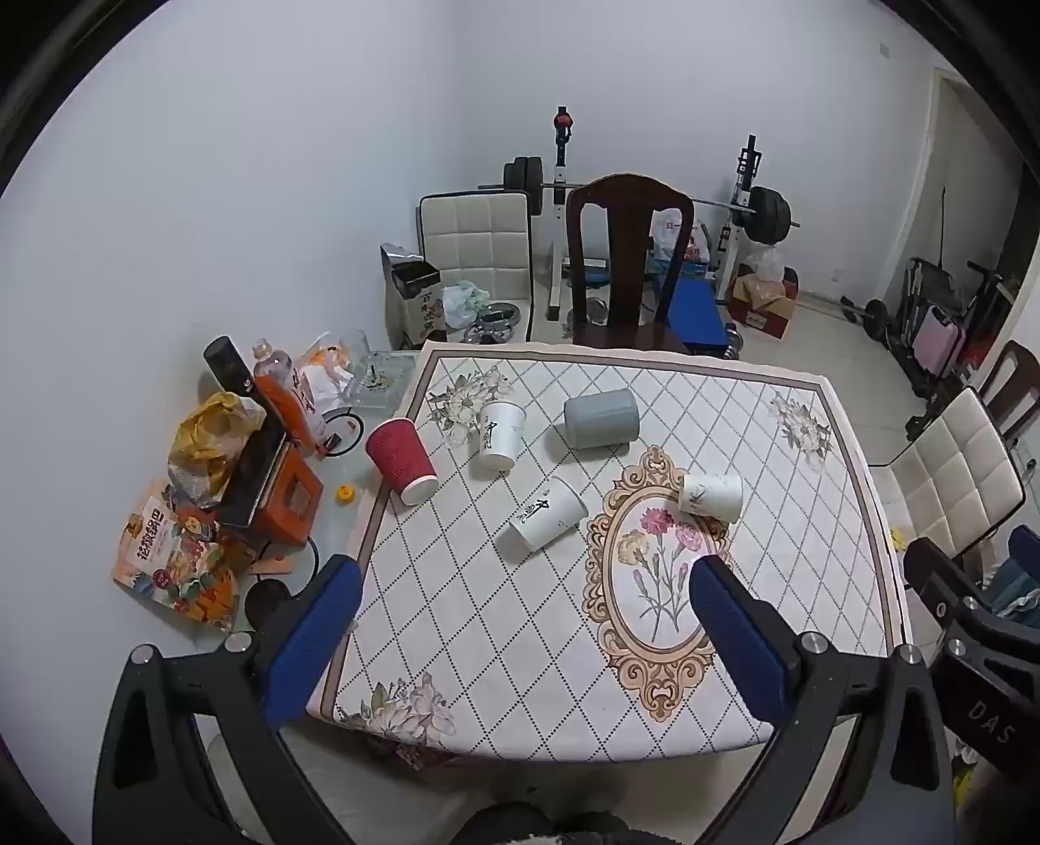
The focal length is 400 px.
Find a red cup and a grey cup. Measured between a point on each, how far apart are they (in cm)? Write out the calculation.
Red cup: pixel (395, 447), depth ≈ 55.0 cm
Grey cup: pixel (597, 418), depth ≈ 57.2 cm
Gap in the image plane ≈ 29.3 cm
Depth gap = 57.2 − 55.0 = 2.2 cm
Total distance = √(gap in the image plane² + depth gap²) = √(29.3² + 2.2²) = 29.4 cm
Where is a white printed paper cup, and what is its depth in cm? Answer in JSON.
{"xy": [716, 497], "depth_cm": 49.8}
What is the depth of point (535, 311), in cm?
207.0
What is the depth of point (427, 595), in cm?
48.9
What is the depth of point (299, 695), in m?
0.07
